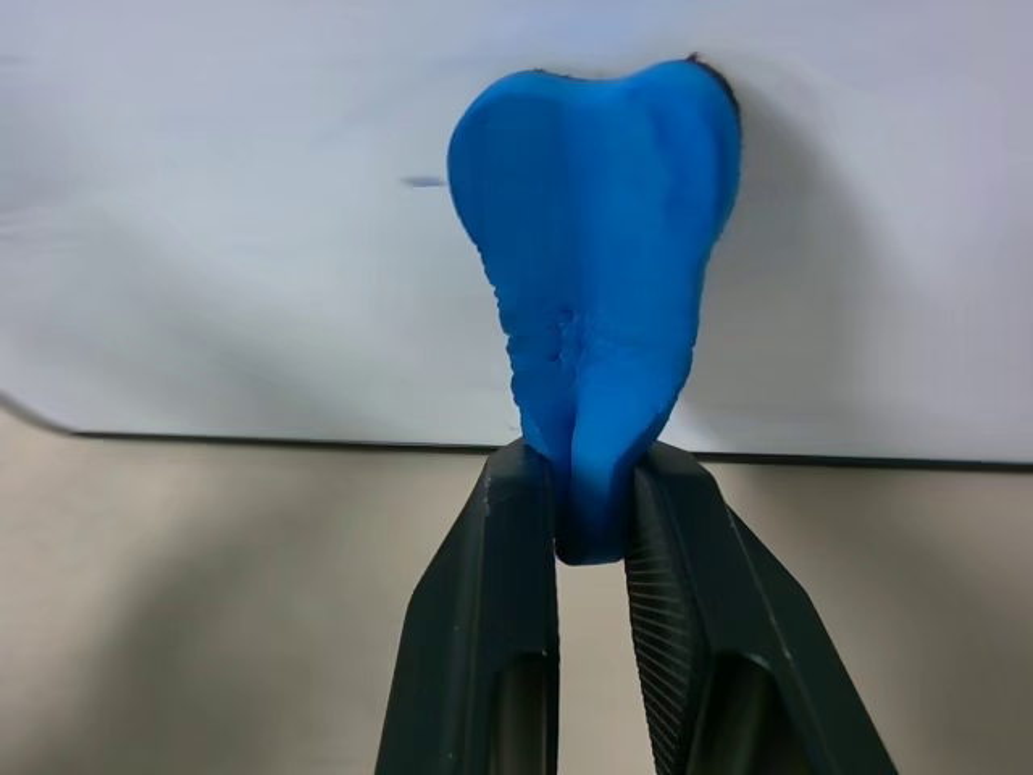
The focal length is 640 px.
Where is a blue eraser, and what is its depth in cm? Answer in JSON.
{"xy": [593, 186], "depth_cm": 7.7}
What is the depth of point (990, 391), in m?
0.117
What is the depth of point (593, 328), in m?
0.083
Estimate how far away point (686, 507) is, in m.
0.075
